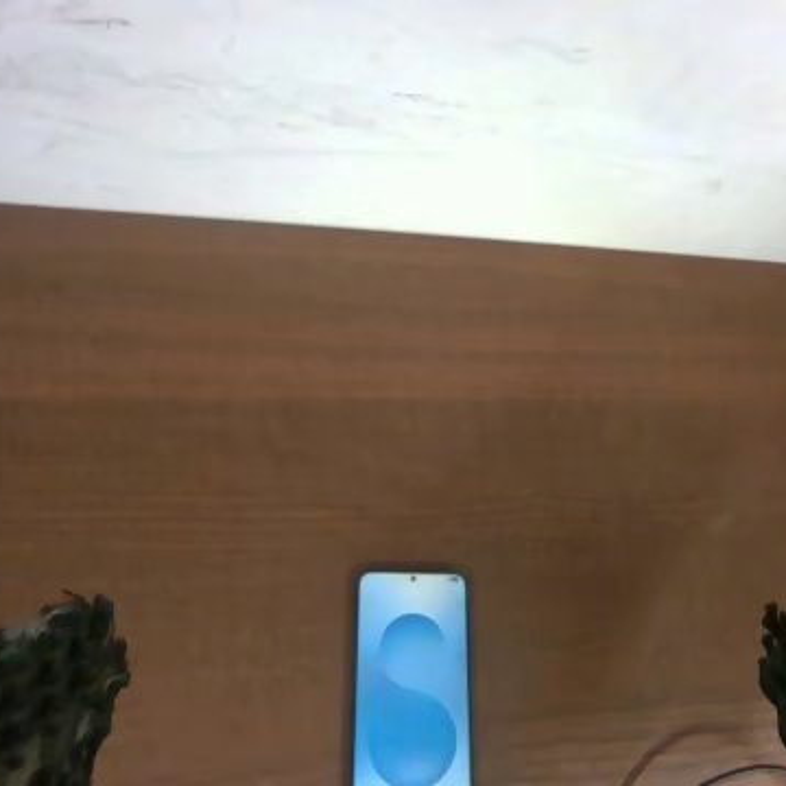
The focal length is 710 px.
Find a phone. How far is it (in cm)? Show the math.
Pixel: (409, 642)
Edges: (356, 679), (468, 679)
Size in the image = 468 − 356 = 112 px
Actual size ≈ 7.2 cm
Depth = focal length × actual size ÷ size in the image = 710 × 7.2 ÷ 112 = 45.6 cm
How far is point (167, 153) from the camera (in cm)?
48.4
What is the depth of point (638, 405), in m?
0.595
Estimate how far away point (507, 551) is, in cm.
51.2
